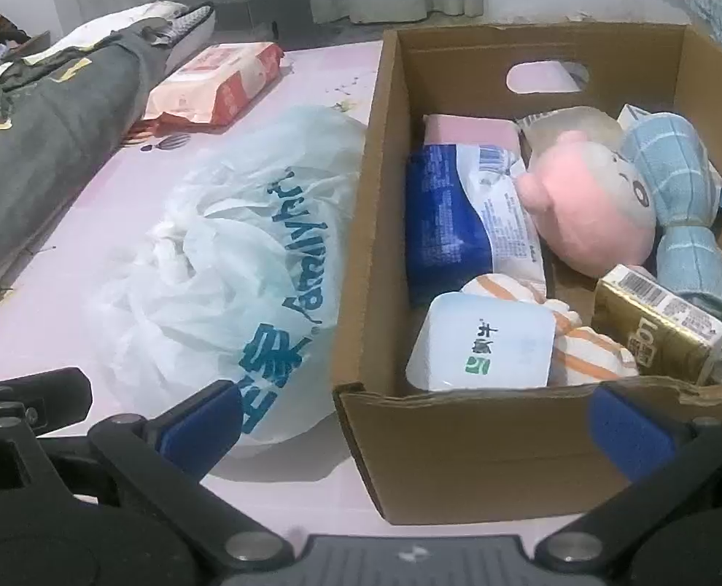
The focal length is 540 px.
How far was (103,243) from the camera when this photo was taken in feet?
1.54

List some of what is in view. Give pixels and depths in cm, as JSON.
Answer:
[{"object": "gold carton", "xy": [662, 325], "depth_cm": 23.3}, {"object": "white tissue pack", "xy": [483, 343], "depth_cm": 24.0}, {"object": "pink plush", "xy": [589, 216], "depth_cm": 29.2}, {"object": "blue-and-white packet", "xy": [465, 223], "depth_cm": 32.8}, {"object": "tied white plastic bag", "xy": [232, 267], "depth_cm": 26.4}, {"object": "blue checked cloth toy", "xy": [677, 179], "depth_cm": 28.3}]

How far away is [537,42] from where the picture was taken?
1.300 feet

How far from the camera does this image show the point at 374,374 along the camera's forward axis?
191 mm

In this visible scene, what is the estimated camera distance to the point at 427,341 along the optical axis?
9.79 inches

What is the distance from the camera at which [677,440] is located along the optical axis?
0.272 feet

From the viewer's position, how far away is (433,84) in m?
0.45

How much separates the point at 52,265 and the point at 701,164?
1.761ft

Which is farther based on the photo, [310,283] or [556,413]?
[310,283]

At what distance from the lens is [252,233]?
0.898 feet

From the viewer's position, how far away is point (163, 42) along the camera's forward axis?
708 mm

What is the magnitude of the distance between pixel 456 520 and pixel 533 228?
0.19m

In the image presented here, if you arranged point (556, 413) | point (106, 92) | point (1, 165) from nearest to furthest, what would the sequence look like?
1. point (556, 413)
2. point (1, 165)
3. point (106, 92)

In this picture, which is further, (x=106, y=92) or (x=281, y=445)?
(x=106, y=92)

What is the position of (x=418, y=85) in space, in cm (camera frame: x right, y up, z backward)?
(4.8, 18.2, -45.2)

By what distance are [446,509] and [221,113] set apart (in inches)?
20.58

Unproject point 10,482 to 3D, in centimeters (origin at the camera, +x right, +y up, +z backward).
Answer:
(-6.3, -3.4, -7.8)
